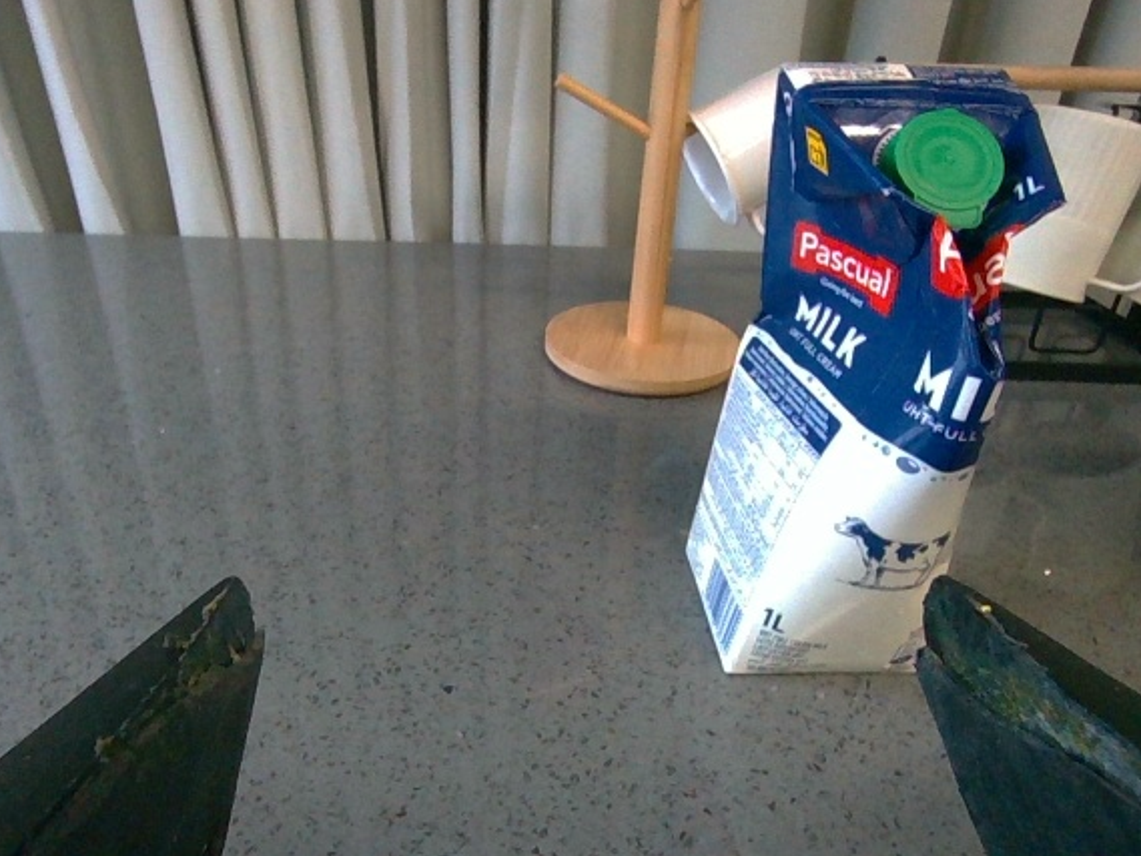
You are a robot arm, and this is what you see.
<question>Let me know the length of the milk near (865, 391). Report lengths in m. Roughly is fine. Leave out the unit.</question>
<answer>0.20</answer>
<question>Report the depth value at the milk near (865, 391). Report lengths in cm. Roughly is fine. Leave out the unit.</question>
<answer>23</answer>
